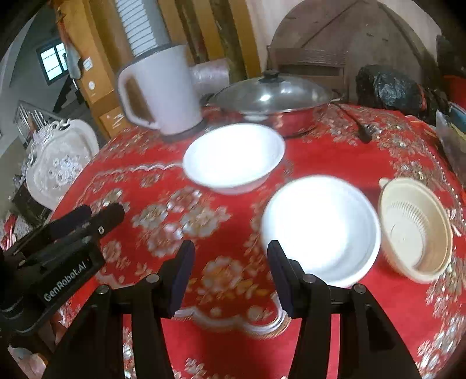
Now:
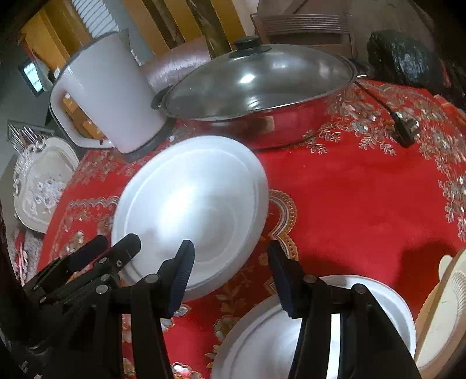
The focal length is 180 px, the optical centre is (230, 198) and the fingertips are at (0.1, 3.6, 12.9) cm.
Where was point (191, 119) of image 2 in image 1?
[234, 111]
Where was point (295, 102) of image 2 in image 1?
[295, 109]
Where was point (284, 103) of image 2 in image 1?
[290, 110]
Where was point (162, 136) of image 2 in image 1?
[200, 128]
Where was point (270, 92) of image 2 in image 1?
[280, 106]
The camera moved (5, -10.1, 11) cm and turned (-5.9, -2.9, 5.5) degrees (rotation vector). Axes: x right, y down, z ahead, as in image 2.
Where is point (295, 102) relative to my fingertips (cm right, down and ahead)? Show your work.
Same point in image 1: (295, 109)
Lens distortion: too large to triangulate
Depth ≈ 11.8 cm
Right of the camera ≈ 5.0 cm
Down from the camera ≈ -7.4 cm
From the fingertips = (right, down, depth) - fingertips = (5.0, -7.4, 11.8) - (0.1, 3.6, 12.9) = (4.9, -11.0, -1.1) cm
Would the fingertips close on that exact spot? no
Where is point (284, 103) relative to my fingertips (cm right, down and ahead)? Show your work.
Same point in image 1: (290, 110)
Lens distortion: too large to triangulate
Depth ≈ 12.0 cm
Right of the camera ≈ 4.1 cm
Down from the camera ≈ -7.2 cm
From the fingertips = (right, down, depth) - fingertips = (4.1, -7.2, 12.0) - (0.1, 3.6, 12.9) = (4.0, -10.8, -0.9) cm
Would the fingertips close on that exact spot? no
